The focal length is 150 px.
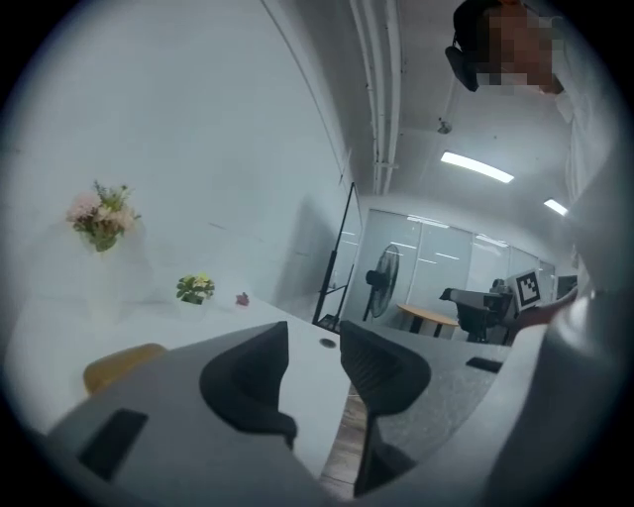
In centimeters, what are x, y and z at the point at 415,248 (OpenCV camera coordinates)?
(207.6, -11.5, 274.9)

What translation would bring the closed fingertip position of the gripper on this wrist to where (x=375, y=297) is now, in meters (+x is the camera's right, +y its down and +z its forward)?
(0.695, 0.461, 1.514)

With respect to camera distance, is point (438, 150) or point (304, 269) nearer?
point (304, 269)

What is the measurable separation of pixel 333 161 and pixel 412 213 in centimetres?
239.9

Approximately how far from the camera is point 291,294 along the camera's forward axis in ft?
4.058

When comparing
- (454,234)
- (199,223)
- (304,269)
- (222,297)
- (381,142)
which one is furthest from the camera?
(454,234)

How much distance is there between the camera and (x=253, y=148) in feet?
1.907

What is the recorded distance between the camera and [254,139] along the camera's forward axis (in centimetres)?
56.8

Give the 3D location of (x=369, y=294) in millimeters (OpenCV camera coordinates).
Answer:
(1077, 830, 2843)

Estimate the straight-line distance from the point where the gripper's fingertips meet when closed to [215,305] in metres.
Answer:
0.615

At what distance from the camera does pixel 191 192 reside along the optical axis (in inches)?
15.95

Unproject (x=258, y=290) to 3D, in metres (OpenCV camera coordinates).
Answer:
(-0.343, 0.222, 0.840)

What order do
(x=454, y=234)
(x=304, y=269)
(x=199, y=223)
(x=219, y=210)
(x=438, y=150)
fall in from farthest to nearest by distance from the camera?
1. (x=454, y=234)
2. (x=438, y=150)
3. (x=304, y=269)
4. (x=219, y=210)
5. (x=199, y=223)

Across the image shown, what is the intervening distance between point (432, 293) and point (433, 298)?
0.102 meters

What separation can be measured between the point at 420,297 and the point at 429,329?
637 millimetres

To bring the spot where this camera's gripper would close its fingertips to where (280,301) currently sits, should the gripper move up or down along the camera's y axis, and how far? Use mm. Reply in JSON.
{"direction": "down", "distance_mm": 316}

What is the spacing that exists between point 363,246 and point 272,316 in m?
2.782

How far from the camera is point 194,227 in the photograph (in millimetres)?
446

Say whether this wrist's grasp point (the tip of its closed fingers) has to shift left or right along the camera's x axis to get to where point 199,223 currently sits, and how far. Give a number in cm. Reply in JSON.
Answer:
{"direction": "left", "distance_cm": 43.5}

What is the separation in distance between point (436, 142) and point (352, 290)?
132.61 inches

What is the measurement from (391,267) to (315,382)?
161.7 centimetres

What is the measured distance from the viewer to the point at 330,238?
1.884 meters

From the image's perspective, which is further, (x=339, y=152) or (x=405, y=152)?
(x=405, y=152)

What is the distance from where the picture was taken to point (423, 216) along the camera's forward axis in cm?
279.2

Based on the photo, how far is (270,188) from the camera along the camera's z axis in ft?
2.515

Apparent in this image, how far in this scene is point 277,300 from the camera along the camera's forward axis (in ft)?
3.453

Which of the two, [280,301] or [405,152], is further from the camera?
[405,152]
